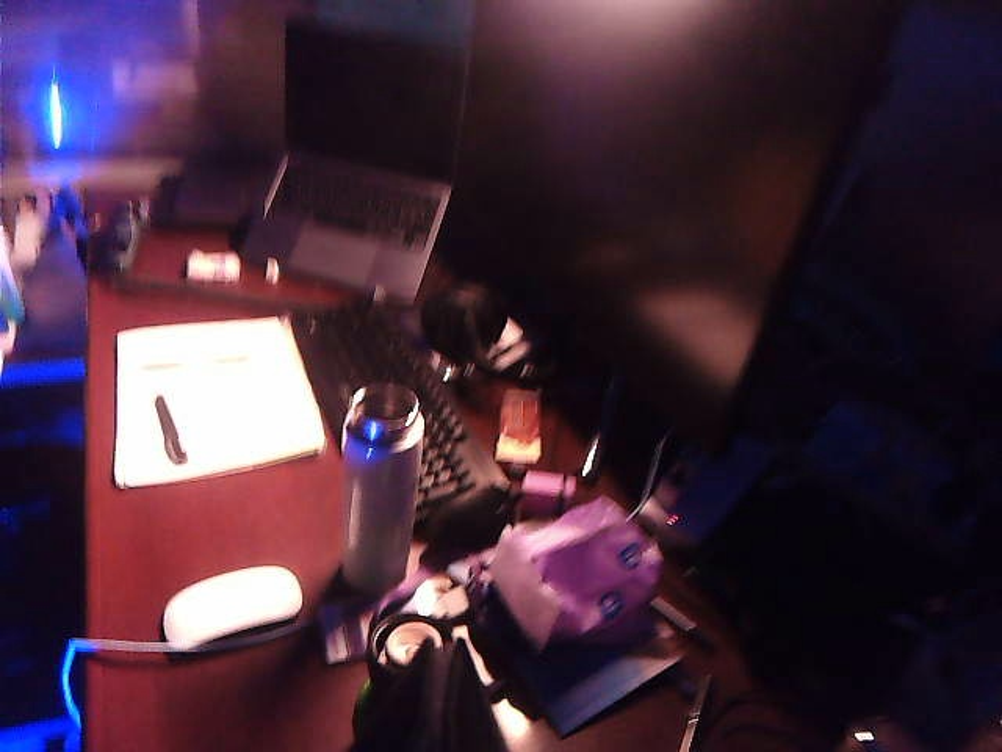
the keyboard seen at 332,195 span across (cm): 8.9
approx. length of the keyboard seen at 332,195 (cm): 27.3
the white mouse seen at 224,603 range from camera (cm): 63.5
